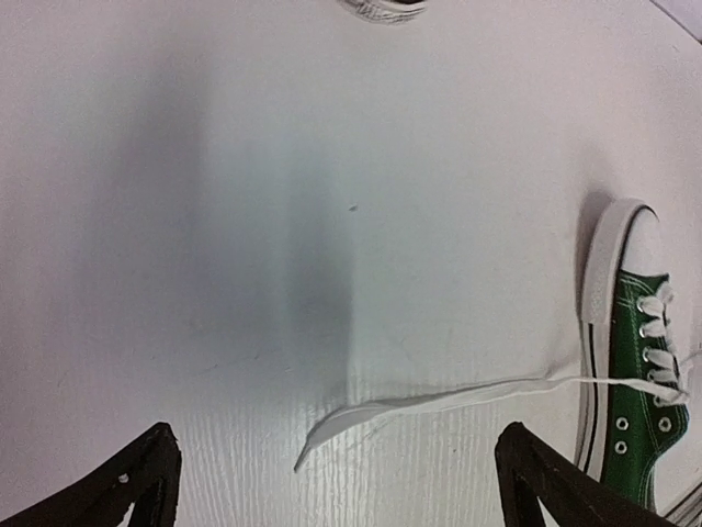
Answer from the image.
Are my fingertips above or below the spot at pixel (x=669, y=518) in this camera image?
Above
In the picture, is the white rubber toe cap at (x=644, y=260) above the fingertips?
Yes
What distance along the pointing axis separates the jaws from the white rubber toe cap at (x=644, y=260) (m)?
Approx. 0.111 meters
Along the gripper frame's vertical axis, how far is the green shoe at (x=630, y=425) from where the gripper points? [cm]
9.2 centimeters down
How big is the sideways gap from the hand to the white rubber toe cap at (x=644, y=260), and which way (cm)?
20.1 centimeters to the right
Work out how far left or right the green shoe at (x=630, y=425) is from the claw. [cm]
19.2 centimeters to the right
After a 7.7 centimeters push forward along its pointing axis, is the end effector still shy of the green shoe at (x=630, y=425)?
No
